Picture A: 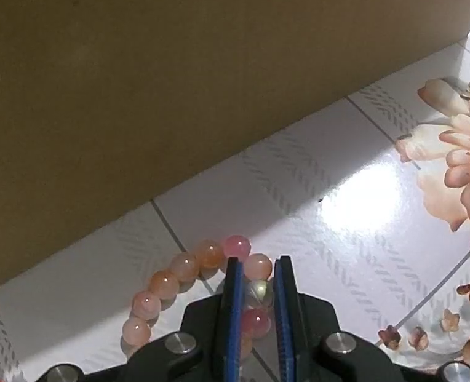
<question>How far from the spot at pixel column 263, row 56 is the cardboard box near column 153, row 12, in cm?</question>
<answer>4.4</answer>
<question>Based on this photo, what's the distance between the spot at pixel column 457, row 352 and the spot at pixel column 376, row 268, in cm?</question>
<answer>4.5</answer>
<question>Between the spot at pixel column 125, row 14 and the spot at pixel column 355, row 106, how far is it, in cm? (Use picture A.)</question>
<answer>12.1</answer>
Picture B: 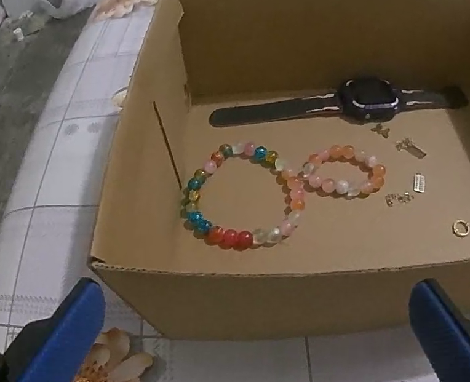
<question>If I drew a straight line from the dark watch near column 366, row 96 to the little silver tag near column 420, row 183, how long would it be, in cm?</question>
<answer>8.6</answer>
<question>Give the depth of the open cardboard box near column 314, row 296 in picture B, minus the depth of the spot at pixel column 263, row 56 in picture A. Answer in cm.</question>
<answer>2.5</answer>
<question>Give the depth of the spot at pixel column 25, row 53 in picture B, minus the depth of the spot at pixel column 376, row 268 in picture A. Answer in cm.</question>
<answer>113.0</answer>
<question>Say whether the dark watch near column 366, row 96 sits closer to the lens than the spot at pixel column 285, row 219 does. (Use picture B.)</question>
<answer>No.</answer>
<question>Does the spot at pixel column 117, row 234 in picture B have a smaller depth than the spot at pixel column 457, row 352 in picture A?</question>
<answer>No.</answer>
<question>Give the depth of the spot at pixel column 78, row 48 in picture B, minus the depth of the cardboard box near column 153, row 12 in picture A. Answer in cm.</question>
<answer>32.8</answer>
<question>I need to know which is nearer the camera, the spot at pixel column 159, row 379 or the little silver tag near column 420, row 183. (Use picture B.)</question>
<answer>spot at pixel column 159, row 379</answer>
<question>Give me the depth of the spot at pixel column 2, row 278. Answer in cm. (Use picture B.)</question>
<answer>23.7</answer>
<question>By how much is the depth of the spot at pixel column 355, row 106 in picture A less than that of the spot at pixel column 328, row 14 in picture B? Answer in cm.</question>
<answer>9.4</answer>
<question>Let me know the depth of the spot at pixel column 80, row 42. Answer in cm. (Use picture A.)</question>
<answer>7.2</answer>
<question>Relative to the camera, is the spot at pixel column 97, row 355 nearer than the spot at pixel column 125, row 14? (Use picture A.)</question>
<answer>No.</answer>
